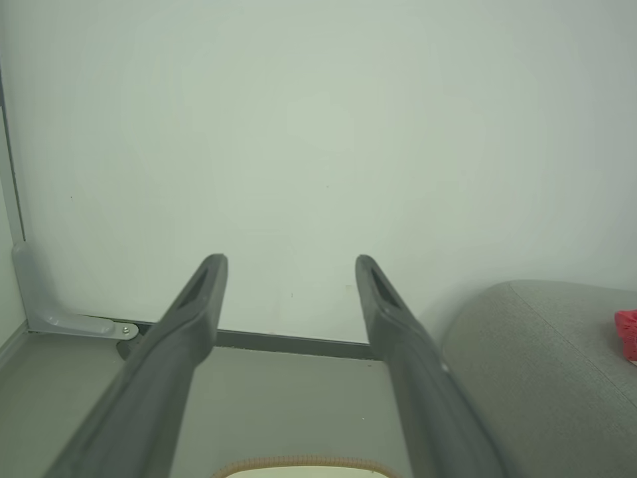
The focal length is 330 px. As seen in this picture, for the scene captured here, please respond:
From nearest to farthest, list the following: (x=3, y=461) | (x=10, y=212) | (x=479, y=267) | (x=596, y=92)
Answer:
(x=3, y=461) < (x=10, y=212) < (x=596, y=92) < (x=479, y=267)

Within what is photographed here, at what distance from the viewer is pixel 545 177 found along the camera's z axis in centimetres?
67.2

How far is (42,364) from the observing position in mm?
578

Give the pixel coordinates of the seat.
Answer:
(533,359)

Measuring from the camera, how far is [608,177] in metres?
0.689

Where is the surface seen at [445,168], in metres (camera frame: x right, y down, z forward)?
(0.243, -0.133, 0.635)

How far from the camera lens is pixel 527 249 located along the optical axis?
0.746 m

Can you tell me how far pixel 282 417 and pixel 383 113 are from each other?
617 millimetres

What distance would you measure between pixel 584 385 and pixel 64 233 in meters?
0.925

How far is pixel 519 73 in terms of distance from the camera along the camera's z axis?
1.884ft

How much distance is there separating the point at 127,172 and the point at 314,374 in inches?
23.34

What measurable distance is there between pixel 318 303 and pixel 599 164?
25.29 inches

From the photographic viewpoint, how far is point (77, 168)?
0.530 meters

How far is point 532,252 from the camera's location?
75.1 cm

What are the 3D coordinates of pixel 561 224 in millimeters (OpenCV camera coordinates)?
(532, -32, 728)

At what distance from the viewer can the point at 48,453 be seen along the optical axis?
17.38 inches

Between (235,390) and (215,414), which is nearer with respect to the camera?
(215,414)

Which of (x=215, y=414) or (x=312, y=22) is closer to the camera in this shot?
(x=312, y=22)
